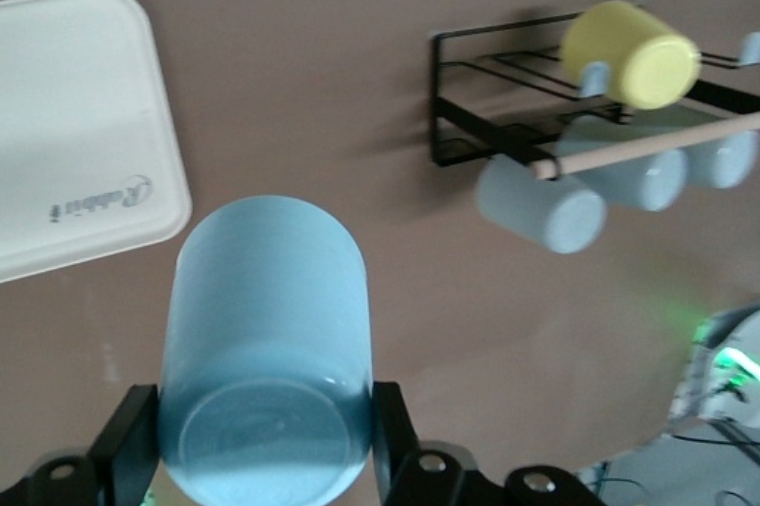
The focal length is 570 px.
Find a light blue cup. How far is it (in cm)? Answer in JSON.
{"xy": [265, 396], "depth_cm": 13.5}
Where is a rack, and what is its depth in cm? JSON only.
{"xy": [513, 55], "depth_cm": 55.7}
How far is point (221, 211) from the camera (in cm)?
20.8
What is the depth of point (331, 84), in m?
0.51
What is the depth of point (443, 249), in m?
0.64
